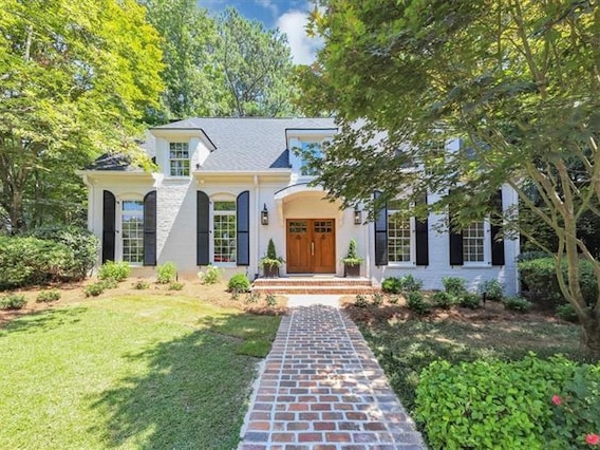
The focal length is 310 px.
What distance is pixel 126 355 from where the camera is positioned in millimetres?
4841

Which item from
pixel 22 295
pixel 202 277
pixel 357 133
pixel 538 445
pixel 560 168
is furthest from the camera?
pixel 202 277

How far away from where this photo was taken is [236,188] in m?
11.5

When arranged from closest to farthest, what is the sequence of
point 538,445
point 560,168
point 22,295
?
point 538,445
point 560,168
point 22,295

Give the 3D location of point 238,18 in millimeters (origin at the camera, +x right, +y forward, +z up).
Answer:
(-4861, 24329, 16154)

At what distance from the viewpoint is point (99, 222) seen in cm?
1113

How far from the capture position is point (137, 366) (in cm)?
448

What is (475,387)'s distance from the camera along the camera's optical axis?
8.39 ft

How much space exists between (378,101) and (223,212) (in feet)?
29.2

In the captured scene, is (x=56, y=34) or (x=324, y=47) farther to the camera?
(x=56, y=34)

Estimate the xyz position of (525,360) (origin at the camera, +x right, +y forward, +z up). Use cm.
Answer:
(215, 307, -130)

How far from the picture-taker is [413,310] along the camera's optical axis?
7924mm

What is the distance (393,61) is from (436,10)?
571 millimetres

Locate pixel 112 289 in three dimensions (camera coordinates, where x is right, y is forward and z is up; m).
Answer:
(-5.59, 9.13, -1.93)

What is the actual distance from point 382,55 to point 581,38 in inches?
96.8

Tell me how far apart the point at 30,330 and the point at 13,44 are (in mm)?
8532

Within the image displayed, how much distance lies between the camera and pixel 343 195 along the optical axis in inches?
244

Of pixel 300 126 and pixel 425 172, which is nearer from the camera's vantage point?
pixel 425 172

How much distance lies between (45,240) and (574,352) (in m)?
13.3

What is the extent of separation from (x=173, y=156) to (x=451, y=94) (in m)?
10.5

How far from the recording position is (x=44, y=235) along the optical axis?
9.83 metres

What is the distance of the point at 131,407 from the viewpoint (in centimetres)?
341

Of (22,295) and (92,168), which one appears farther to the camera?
(92,168)
